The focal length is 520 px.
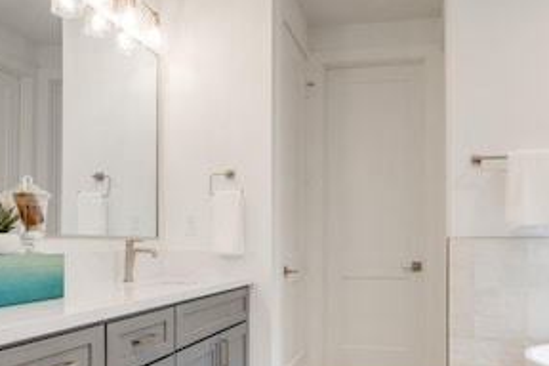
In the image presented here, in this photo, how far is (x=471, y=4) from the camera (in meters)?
2.63

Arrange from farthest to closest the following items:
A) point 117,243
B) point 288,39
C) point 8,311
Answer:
point 288,39, point 117,243, point 8,311

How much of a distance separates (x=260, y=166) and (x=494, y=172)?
3.88 ft

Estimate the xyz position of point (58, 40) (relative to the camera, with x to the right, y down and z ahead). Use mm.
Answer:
(-814, -527, 2161)

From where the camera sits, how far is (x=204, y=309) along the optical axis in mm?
2113

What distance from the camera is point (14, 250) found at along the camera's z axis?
160 cm

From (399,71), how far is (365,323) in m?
1.80

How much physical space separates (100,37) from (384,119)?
1987mm

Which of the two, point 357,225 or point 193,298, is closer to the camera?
point 193,298

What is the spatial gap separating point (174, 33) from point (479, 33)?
5.23ft

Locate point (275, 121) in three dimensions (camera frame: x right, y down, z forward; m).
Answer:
(0.02, -0.31, 2.81)

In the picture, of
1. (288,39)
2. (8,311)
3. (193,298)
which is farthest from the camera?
(288,39)

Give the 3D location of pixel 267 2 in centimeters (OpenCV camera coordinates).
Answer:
(-1, -91, 283)

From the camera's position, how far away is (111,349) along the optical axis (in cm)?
147

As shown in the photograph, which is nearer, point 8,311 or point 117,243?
point 8,311

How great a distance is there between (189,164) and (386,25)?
178 centimetres

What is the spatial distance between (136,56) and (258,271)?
47.9 inches

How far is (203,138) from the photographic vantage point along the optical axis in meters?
2.84

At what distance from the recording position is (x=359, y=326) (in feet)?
11.8

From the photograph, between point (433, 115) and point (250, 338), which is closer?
point (250, 338)

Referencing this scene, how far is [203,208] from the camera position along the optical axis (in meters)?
2.79

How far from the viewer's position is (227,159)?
2786 millimetres

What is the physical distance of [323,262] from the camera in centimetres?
364
